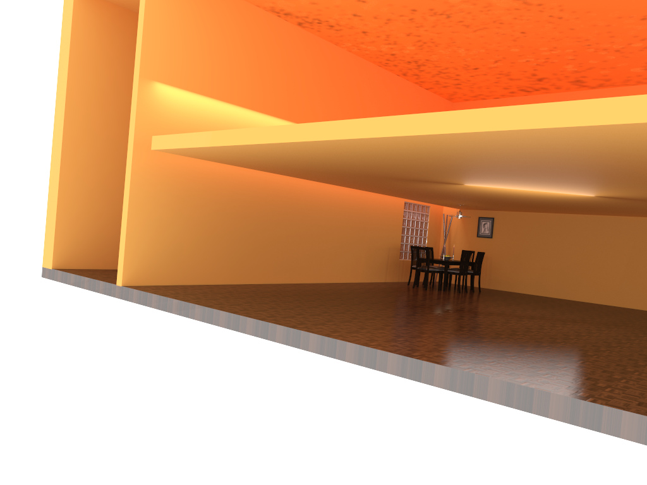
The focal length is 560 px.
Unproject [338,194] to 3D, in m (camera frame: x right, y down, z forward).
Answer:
(0.27, -0.87, 10.18)

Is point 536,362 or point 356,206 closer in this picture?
point 536,362

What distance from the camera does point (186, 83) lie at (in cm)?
758

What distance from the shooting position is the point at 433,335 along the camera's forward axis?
5452mm

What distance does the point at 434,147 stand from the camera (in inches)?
190

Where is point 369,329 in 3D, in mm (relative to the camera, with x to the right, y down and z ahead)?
(445, 845, 5448)

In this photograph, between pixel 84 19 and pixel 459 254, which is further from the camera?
pixel 459 254

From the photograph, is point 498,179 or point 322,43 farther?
point 322,43

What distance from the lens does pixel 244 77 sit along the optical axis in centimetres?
833

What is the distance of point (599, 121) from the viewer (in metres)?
3.49

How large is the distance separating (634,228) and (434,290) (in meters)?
3.88

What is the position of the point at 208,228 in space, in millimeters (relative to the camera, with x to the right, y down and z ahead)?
(-1647, -204, 8050)

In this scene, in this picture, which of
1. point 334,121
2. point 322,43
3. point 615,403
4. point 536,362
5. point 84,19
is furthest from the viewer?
point 322,43

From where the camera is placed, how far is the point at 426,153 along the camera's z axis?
17.1 feet

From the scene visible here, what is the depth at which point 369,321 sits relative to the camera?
594 centimetres

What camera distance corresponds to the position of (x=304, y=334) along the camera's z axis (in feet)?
16.5

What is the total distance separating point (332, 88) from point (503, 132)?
6.26 m

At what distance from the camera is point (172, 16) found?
24.1 feet

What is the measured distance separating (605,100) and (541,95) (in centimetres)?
900

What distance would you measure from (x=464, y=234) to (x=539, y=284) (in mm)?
2007

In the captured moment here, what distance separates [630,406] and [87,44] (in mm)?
8511

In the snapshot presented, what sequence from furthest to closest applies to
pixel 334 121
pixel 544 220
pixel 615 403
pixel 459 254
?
1. pixel 459 254
2. pixel 544 220
3. pixel 334 121
4. pixel 615 403

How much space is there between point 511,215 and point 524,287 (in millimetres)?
1545
